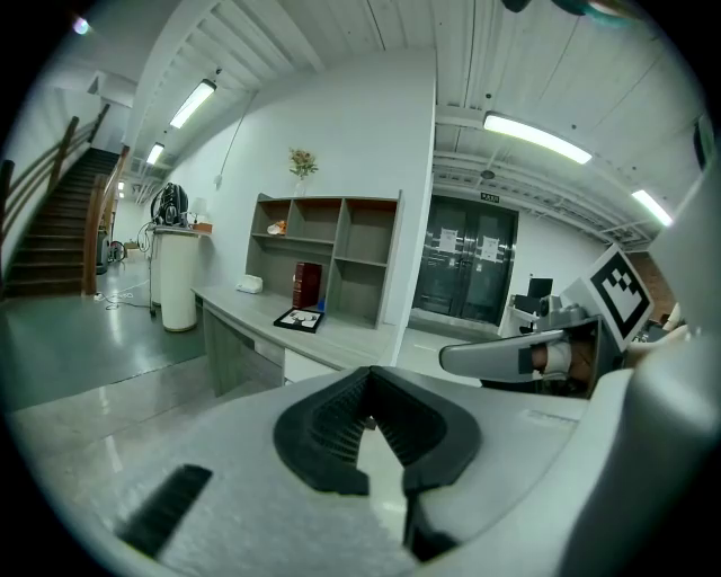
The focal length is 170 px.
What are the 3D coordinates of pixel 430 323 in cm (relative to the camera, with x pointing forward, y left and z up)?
(312.5, -127.8, -74.7)

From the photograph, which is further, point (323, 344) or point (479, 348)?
point (323, 344)

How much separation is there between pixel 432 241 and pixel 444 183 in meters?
1.126

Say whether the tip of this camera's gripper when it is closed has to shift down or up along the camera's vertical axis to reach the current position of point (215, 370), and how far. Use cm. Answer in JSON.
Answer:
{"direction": "down", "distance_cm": 46.4}

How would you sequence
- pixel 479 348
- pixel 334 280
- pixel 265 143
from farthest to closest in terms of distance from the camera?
pixel 265 143 > pixel 334 280 > pixel 479 348

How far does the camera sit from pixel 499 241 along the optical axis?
108.49 inches

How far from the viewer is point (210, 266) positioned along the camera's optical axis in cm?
130.0

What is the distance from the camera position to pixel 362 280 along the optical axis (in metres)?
0.844

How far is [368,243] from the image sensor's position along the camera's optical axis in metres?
0.823

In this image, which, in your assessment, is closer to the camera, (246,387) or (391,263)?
(391,263)

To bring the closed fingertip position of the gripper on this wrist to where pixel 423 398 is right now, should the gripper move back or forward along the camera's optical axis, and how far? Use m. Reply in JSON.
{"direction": "back", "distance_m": 0.043}

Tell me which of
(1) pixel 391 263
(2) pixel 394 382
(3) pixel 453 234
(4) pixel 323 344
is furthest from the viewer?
(3) pixel 453 234

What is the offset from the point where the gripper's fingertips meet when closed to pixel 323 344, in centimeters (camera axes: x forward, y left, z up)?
(38.9, 13.4, -12.8)

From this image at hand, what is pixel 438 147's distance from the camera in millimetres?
1930

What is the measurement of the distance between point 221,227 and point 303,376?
61.19 inches

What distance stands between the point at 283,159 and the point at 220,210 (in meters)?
0.836

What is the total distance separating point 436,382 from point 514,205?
380.4 cm

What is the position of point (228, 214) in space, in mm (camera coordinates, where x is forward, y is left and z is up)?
(1182, 1192, 619)

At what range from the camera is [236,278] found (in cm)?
116.3

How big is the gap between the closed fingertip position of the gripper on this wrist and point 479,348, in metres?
0.086

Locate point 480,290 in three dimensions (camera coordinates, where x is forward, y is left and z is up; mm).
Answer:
(2953, -2260, -92)

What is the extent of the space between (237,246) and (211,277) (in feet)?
1.768

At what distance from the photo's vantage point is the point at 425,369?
5.679 ft

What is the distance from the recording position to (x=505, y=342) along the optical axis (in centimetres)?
10.9

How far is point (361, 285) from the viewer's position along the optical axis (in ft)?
2.783

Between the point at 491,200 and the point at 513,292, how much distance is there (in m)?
1.763

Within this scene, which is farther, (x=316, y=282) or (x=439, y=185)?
(x=439, y=185)
